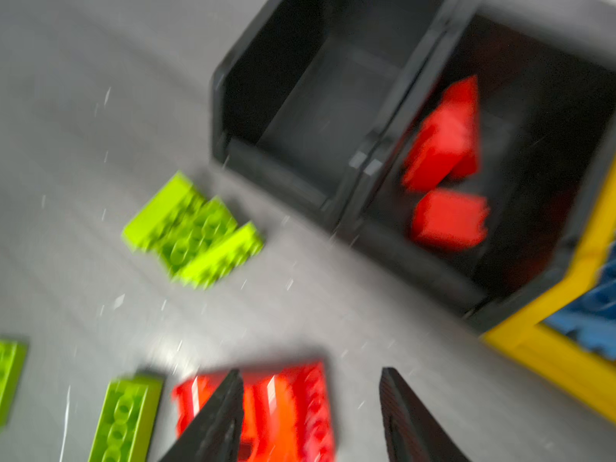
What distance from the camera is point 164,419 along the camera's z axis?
21.5 centimetres

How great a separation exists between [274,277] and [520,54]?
24.1 centimetres

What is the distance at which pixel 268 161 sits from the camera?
0.656 feet

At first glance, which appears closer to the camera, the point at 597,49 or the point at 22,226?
the point at 597,49

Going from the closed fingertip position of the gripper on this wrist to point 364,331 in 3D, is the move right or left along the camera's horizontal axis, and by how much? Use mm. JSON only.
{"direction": "right", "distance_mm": 41}

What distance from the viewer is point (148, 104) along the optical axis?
285 millimetres

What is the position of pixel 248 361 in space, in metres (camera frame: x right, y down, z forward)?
(-0.048, 0.100, 0.214)

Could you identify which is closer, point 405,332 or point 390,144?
point 390,144

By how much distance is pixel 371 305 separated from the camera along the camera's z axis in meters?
0.211

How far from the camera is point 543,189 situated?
174 mm

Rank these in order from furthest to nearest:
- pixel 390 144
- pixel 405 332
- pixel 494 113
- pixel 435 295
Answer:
pixel 494 113 > pixel 405 332 > pixel 435 295 > pixel 390 144

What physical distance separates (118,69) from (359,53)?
268 mm

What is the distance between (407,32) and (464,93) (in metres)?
0.072

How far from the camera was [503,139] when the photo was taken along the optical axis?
22.2 centimetres

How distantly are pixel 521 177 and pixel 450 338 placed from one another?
0.460 ft

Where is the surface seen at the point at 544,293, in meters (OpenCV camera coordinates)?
(0.124, 0.031, 0.131)

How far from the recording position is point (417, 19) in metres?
0.202

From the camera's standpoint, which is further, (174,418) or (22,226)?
(22,226)

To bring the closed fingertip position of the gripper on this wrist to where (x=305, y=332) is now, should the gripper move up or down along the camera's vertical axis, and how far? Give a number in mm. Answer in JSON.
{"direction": "down", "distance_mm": 26}

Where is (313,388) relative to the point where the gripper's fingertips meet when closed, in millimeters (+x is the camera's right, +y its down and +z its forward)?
(0, 53, 89)

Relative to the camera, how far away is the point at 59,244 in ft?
0.853

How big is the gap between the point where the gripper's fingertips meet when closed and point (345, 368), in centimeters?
12.3

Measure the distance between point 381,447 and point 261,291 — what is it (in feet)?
0.470

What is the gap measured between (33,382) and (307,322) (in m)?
0.244

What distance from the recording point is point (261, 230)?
0.777 feet

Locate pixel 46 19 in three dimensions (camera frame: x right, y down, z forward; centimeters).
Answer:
(-31.8, -24.1, 33.0)

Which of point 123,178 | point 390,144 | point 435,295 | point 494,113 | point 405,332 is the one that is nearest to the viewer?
point 390,144
